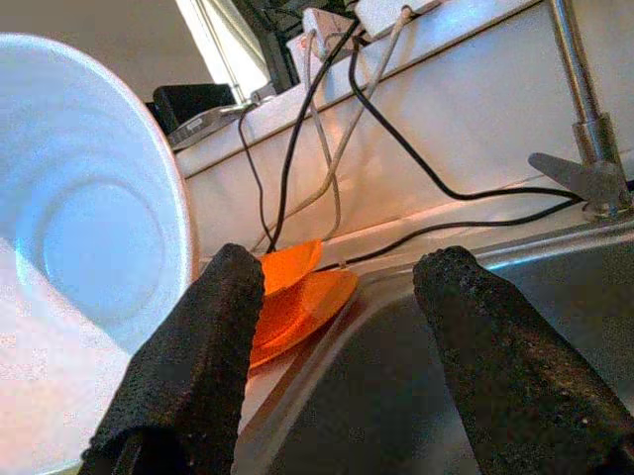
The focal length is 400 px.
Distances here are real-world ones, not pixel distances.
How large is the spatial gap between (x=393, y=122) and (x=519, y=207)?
0.163 meters

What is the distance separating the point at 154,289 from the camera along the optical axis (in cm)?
18.1

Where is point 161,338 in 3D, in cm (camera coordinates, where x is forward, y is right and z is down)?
(6.8, -2.6, 1.8)

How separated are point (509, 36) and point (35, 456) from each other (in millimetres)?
461

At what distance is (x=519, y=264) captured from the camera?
1.169 ft

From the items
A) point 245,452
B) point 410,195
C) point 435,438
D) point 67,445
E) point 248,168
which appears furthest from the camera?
point 248,168

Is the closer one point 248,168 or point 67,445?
point 67,445

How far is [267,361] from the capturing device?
1.208 feet

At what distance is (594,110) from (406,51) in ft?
0.580

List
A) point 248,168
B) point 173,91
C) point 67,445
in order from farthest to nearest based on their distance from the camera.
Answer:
point 173,91 → point 248,168 → point 67,445

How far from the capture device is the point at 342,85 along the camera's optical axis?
446mm

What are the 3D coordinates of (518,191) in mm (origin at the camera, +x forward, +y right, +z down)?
(389, 199, -42)

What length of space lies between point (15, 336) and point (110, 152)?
0.321 feet

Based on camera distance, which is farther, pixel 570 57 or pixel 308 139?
pixel 308 139

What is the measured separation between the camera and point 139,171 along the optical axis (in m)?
0.176

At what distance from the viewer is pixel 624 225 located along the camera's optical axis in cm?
32.6

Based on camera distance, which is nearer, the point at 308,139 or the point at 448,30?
the point at 448,30

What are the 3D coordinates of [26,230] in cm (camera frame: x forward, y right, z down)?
(19.8, -14.6, -0.2)

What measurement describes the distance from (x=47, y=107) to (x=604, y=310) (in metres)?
0.413

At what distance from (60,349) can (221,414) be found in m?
0.161

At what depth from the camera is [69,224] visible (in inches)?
7.71

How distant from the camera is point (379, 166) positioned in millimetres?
476

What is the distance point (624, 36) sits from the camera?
1.126 ft
